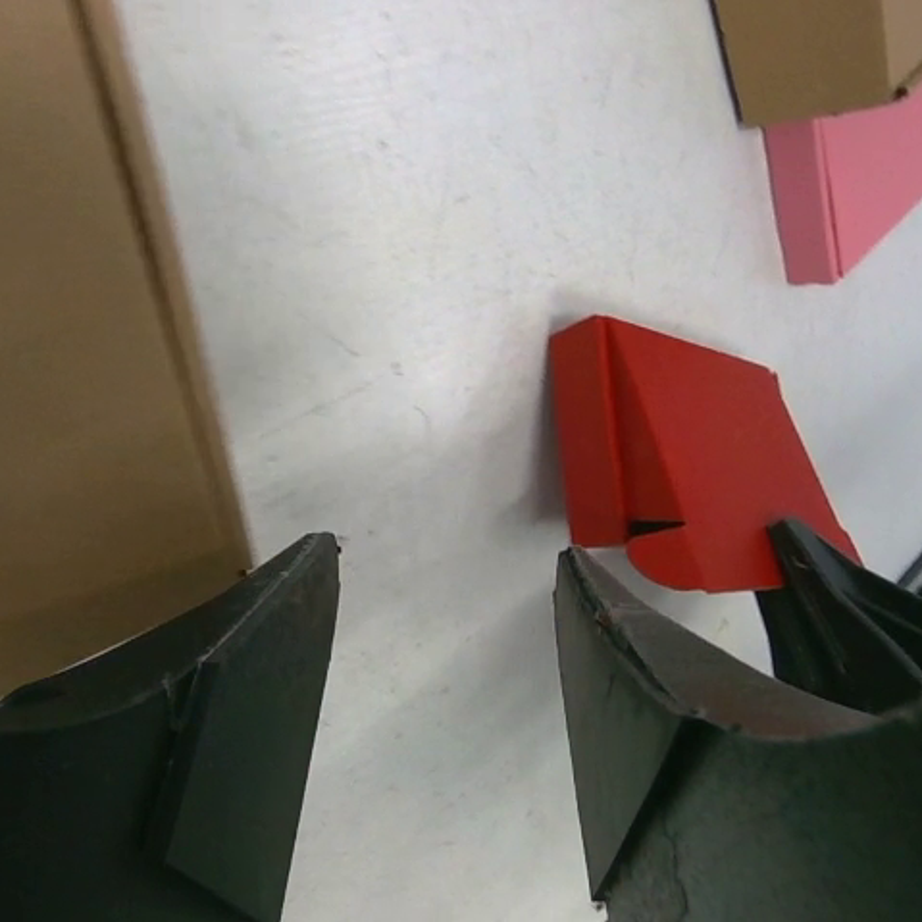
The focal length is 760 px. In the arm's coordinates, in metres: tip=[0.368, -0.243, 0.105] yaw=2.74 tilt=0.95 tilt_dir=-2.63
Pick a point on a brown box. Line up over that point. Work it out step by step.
Brown box: pixel (805, 58)
Spot straight below the gripper: (250, 483)
Offset right in the image: about 0.220 m
Offset up in the image: about 0.151 m
Image right, in the arm's axes = (cos(yaw), sin(yaw)) = (cos(2.74), sin(2.74)) = (-0.920, 0.391)
Image up, in the arm's axes = (-sin(yaw), cos(yaw)) = (-0.391, -0.920)
Move = offset right * image right + offset up * image up = 0.220 * (-0.920, 0.391) + 0.151 * (-0.391, -0.920) = (-0.261, -0.053) m
Goal = tip + move = (0.368, -0.243) + (-0.261, -0.053) = (0.107, -0.296) m
Length of the move = sqrt((-0.261)^2 + (-0.053)^2) = 0.266 m
Lined up already (within 0.02 m)? 0.266 >= 0.02, so no
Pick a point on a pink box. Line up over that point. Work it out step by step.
Pink box: pixel (847, 174)
Spot straight below the gripper: (250, 483)
Offset right in the image: about 0.283 m
Offset up in the image: about 0.117 m
Image right, in the arm's axes = (cos(yaw), sin(yaw)) = (cos(2.74), sin(2.74)) = (-0.920, 0.391)
Image up, in the arm's axes = (-sin(yaw), cos(yaw)) = (-0.391, -0.920)
Move = offset right * image right + offset up * image up = 0.283 * (-0.920, 0.391) + 0.117 * (-0.391, -0.920) = (-0.306, 0.003) m
Goal = tip + move = (0.368, -0.243) + (-0.306, 0.003) = (0.062, -0.240) m
Length of the move = sqrt((-0.306)^2 + 0.003^2) = 0.306 m
Lined up already (within 0.02 m)? 0.306 >= 0.02, so no
